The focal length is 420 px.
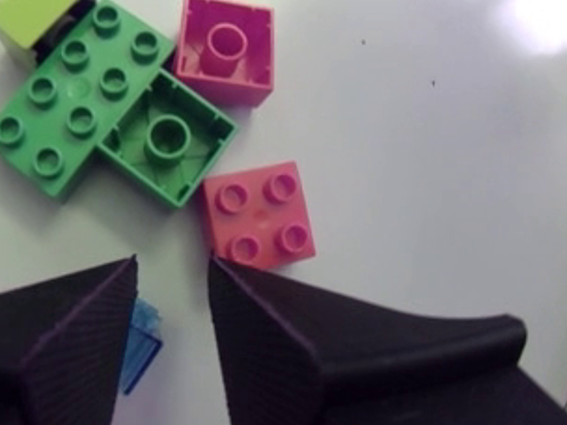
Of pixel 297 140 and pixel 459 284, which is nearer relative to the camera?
pixel 297 140

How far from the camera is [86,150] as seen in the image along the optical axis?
4.47 inches

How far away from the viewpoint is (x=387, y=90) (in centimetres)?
17.4

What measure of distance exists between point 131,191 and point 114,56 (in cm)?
4.5

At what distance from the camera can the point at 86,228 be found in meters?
0.130

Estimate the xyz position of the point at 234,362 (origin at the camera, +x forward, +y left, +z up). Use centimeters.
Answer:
(9.2, 1.0, -3.4)

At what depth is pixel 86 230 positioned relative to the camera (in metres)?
0.130

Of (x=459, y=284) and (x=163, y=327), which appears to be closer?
(x=163, y=327)

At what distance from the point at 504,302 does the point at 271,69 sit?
16.1 cm

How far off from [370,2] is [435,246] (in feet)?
0.365

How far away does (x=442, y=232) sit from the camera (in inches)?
7.04

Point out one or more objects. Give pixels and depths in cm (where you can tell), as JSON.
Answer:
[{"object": "long mid-green eight-stud brick", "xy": [66, 103], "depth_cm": 11.2}, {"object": "small lime block", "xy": [43, 4], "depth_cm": 10.0}, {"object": "salmon-red square brick", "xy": [258, 211], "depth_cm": 13.1}, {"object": "pink-red square brick", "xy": [226, 47], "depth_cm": 13.4}, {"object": "small blue plastic brick", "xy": [142, 345]}, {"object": "dark green square brick", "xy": [165, 137], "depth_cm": 12.5}]

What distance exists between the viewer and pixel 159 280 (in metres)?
0.137

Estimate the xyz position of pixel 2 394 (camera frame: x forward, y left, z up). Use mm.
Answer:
(36, 28, -21)

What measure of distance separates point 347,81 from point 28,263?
5.50 inches

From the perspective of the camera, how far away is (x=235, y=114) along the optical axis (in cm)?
15.0

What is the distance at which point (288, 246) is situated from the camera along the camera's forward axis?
0.423 feet

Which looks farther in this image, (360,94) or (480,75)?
(480,75)
